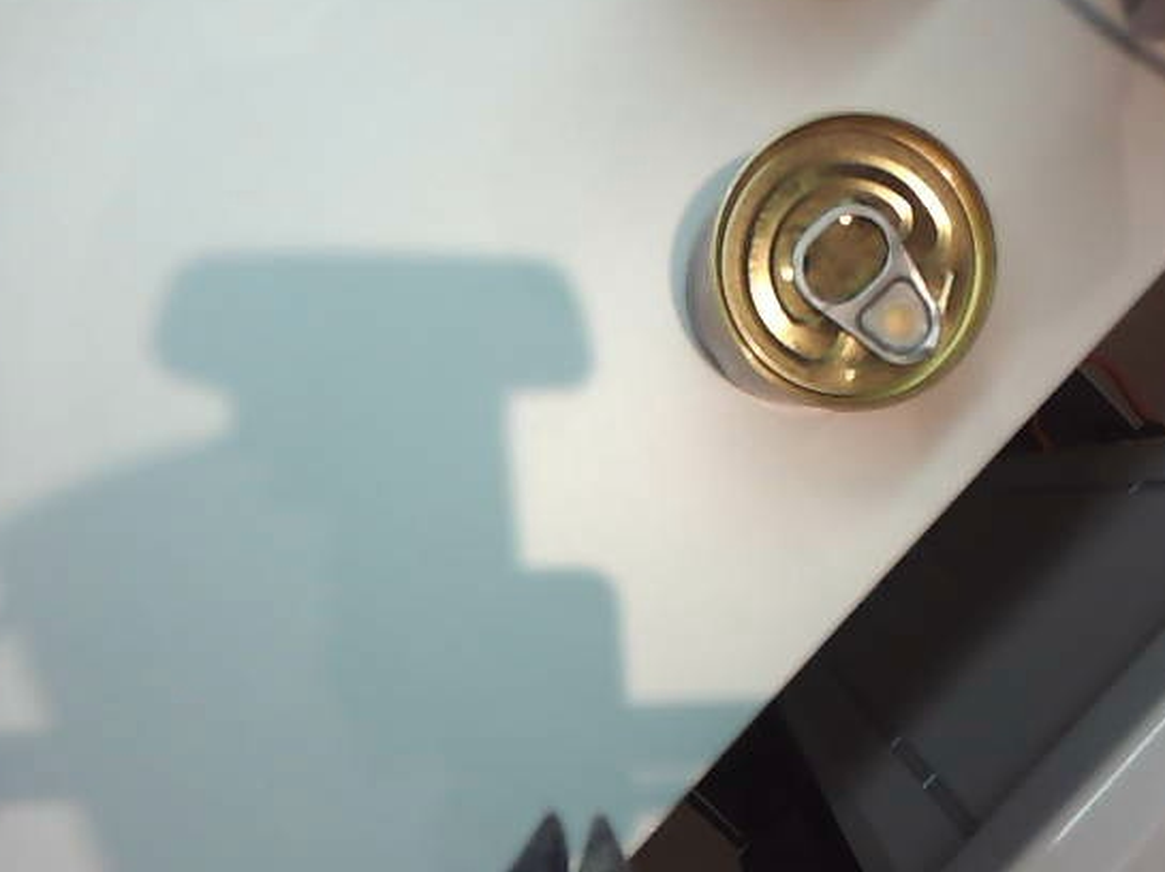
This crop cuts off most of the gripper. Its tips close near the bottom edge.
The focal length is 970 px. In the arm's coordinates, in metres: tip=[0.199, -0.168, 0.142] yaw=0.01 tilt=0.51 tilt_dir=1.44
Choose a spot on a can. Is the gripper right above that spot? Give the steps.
Can: at (843, 276)
Spot straight below the gripper: (583, 638)
Offset right in the picture ≈ 0.048 m
Offset up in the picture ≈ 0.075 m
Picture right, in the arm's axes = (cos(yaw), sin(yaw)) = (cos(0.01), sin(0.01)) = (1.000, 0.010)
Picture up, in the arm's axes = (-sin(yaw), cos(yaw)) = (-0.010, 1.000)
Move = offset right × picture right + offset up × picture up = 0.048 × (1.000, 0.010) + 0.075 × (-0.010, 1.000) = (0.047, 0.075) m
Goal = tip + move = (0.199, -0.168) + (0.047, 0.075) = (0.246, -0.093) m
Distance to move = √(0.047² + 0.075²) = 0.089 m
Lined up (within 0.02 m)? 0.089 ≥ 0.02, so no
